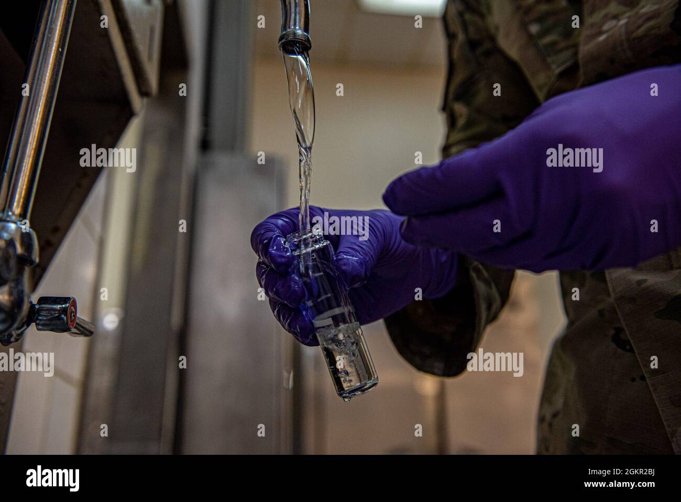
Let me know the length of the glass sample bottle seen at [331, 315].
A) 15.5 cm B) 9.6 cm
B
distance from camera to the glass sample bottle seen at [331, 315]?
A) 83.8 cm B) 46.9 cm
B
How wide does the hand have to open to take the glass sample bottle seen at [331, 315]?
2.4 cm
